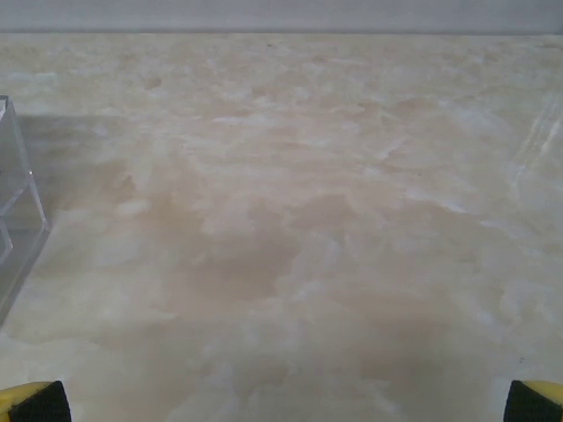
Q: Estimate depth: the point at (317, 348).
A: 189 mm
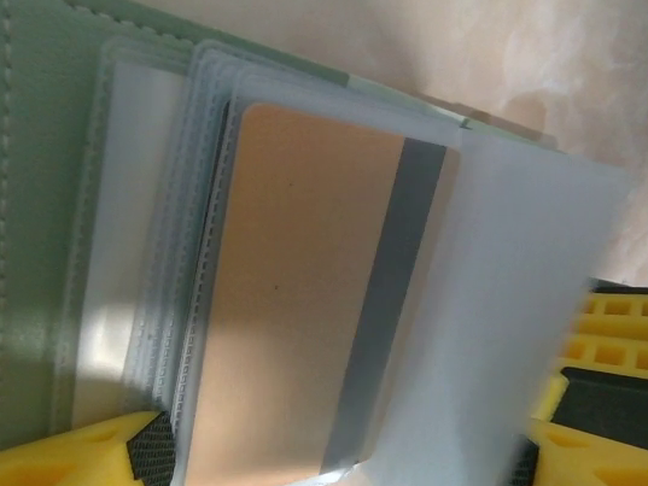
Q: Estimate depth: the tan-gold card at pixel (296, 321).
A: 102 mm
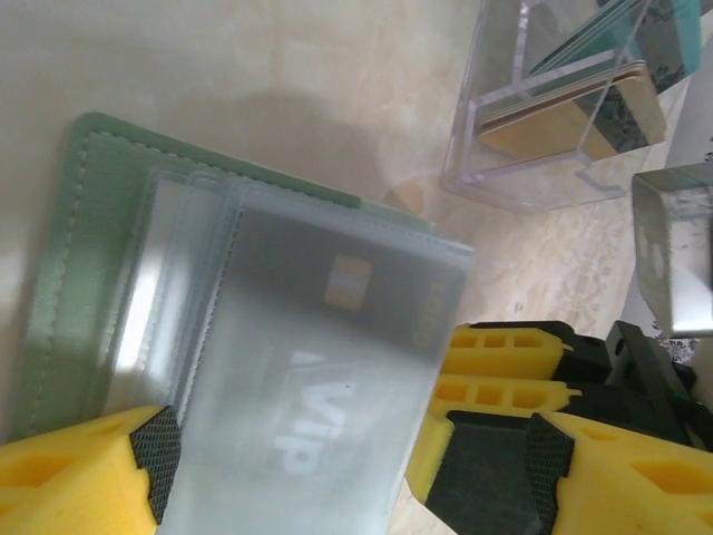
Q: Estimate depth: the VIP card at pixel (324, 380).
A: 114 mm
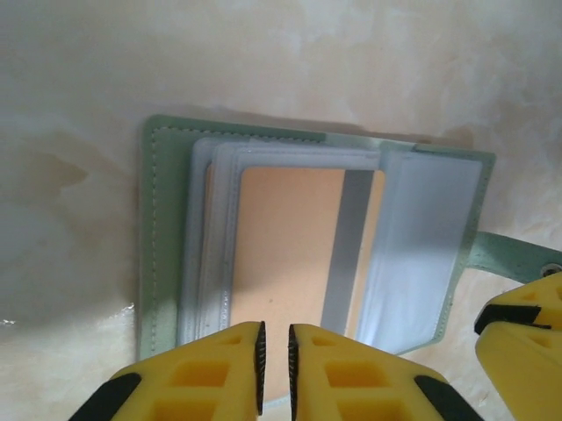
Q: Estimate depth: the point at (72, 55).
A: 78 mm
